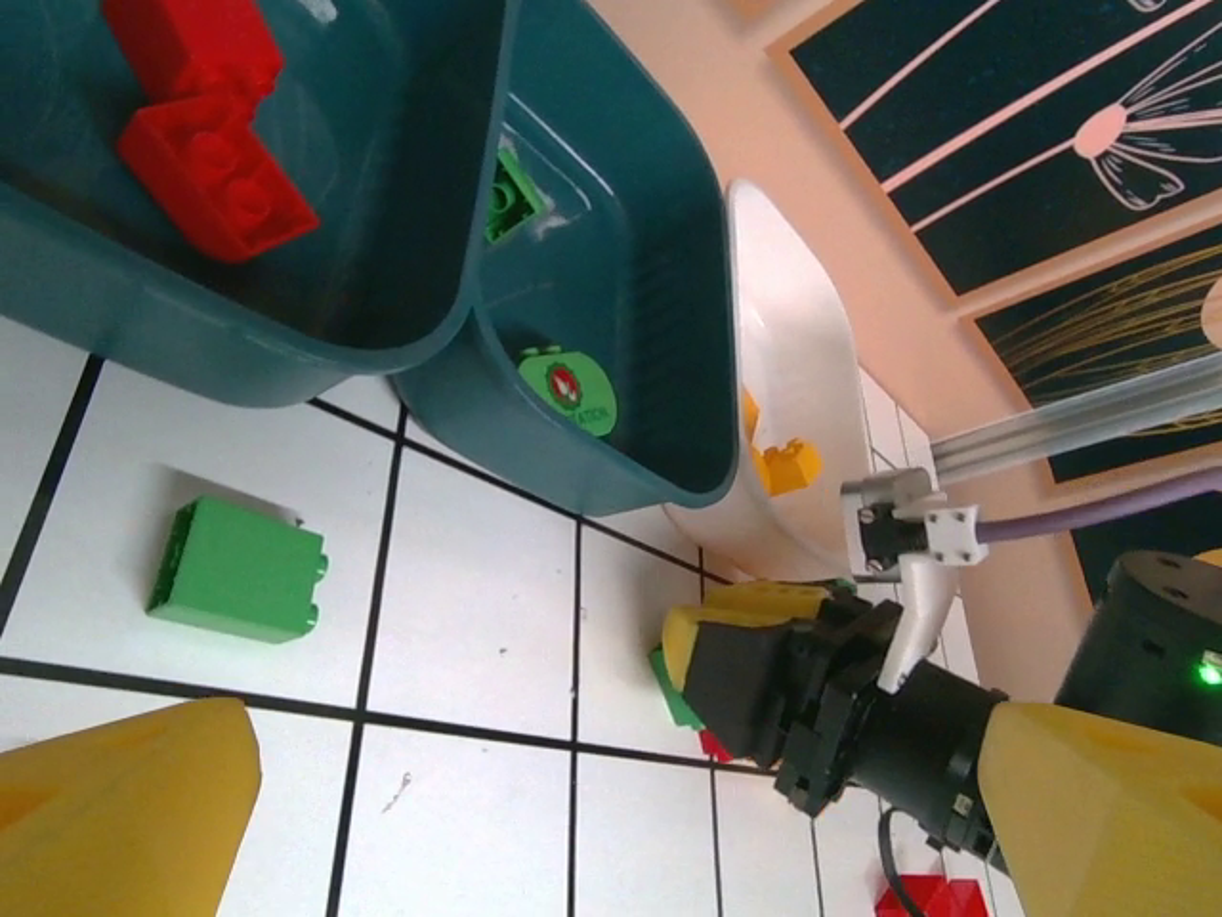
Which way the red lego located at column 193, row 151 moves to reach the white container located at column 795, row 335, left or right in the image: right.
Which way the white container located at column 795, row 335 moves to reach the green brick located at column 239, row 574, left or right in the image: left.
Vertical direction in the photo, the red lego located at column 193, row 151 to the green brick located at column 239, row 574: down.
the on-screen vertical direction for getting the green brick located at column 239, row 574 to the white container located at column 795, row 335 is up
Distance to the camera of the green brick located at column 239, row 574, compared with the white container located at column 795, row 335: closer.
